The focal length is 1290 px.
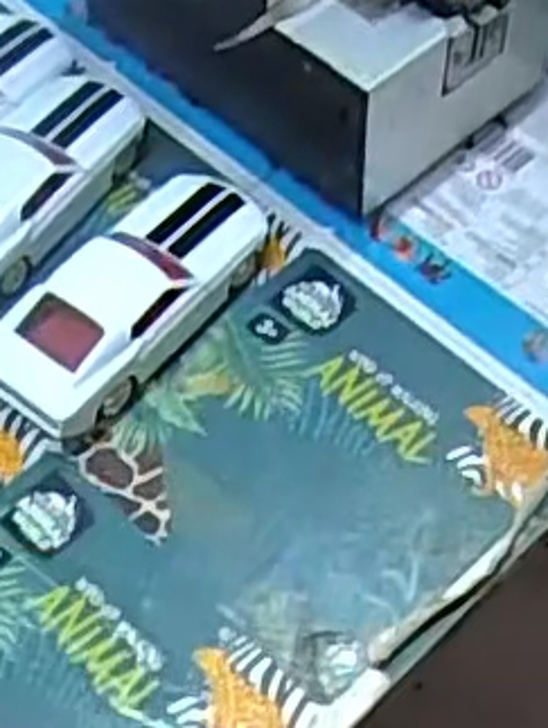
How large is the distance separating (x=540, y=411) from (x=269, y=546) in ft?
0.385

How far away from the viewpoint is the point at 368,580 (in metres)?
0.461

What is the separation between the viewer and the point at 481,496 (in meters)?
0.480

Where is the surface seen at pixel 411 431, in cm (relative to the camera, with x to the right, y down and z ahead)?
(5.2, 2.6, 49.6)

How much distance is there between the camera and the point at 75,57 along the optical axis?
599 millimetres

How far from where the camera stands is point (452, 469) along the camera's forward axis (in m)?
0.486

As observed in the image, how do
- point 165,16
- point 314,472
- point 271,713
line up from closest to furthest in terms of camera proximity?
1. point 271,713
2. point 314,472
3. point 165,16

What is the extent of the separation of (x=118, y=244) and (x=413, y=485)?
14.8 centimetres

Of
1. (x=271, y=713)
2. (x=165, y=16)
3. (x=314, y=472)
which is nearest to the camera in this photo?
(x=271, y=713)

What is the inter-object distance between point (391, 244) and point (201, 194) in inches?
3.24

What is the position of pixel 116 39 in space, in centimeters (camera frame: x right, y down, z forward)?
(-7.7, -15.8, 62.3)

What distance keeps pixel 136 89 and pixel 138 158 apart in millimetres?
44

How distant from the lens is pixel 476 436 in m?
0.493

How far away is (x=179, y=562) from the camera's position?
1.535 ft

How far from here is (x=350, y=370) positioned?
1.669 feet

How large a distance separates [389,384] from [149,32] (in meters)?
0.226

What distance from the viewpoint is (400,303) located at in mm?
529

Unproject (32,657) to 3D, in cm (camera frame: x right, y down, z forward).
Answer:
(-8.5, 10.3, 45.0)

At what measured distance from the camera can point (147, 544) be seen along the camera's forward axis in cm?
47.4

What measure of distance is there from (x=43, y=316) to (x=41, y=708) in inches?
5.76

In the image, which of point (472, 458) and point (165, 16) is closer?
point (472, 458)

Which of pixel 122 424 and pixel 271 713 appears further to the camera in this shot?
pixel 122 424
